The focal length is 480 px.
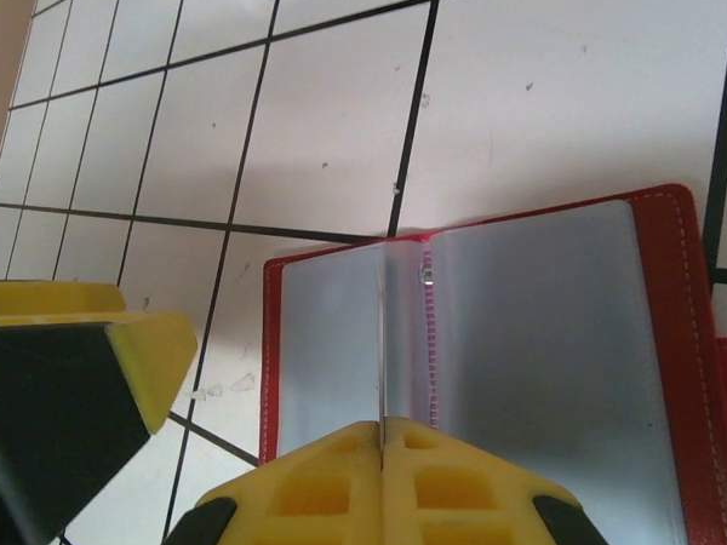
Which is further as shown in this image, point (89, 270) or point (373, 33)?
point (89, 270)

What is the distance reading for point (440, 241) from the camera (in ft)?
0.538

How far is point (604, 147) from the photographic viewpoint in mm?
140

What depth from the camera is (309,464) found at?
73mm

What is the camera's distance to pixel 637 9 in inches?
5.53

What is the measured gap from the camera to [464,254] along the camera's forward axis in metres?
0.158

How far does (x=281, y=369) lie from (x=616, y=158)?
0.144 metres

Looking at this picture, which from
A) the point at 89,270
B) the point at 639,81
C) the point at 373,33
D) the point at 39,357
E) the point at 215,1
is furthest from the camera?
the point at 89,270

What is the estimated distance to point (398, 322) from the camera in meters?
0.165

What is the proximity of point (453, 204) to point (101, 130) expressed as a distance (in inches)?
11.99

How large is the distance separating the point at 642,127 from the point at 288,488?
13.4 cm

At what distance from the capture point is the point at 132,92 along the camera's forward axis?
1.092 feet

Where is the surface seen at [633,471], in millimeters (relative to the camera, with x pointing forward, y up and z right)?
(121, -51, 70)

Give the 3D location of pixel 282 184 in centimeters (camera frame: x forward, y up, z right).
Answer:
(22.3, 4.1, -3.7)

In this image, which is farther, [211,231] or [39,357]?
[211,231]

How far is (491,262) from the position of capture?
0.152 meters

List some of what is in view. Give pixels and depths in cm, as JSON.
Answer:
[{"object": "card holder", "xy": [541, 338], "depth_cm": 13.8}]

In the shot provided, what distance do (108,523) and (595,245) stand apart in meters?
0.287
